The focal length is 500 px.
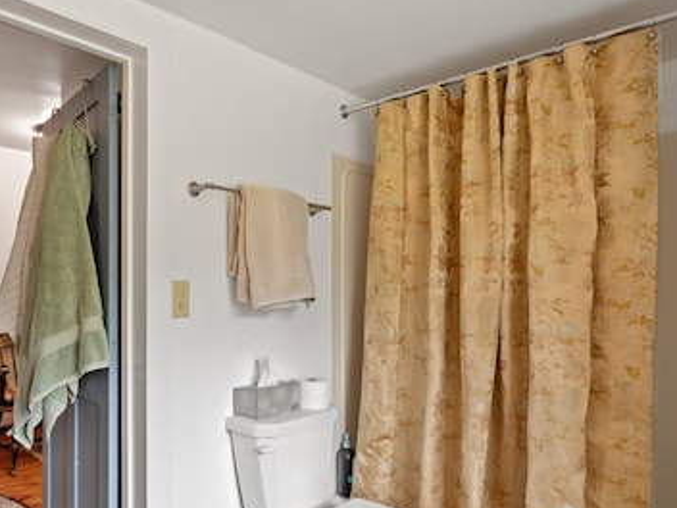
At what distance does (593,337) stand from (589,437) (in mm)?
313

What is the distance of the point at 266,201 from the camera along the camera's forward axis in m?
1.78

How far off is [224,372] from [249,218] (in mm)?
555

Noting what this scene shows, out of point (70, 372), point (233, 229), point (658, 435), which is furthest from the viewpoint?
point (658, 435)

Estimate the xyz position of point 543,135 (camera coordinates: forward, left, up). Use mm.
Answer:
(1774, -635, 371)

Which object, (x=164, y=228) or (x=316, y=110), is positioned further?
(x=316, y=110)

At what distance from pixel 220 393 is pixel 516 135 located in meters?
1.35

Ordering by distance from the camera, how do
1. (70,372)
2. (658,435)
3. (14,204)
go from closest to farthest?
(70,372) < (658,435) < (14,204)

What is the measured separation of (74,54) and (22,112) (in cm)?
92

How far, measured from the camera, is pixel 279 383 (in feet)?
5.98

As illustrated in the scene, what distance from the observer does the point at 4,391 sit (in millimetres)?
3056

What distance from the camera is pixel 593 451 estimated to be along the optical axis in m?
1.65

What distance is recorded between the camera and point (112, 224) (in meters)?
1.55

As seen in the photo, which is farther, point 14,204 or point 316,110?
point 14,204

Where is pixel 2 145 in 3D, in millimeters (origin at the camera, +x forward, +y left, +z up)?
(3116, 2297, 744)

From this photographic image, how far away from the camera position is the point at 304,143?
2108 millimetres

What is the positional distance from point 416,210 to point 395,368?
63 centimetres

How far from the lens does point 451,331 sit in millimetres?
1971

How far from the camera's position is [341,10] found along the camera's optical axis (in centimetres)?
166

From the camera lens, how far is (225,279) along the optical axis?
173cm

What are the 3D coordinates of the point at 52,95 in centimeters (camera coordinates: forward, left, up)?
(221, 136, 75)

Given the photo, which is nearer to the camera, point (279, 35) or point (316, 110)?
point (279, 35)

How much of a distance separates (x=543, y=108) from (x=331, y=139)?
2.74 feet
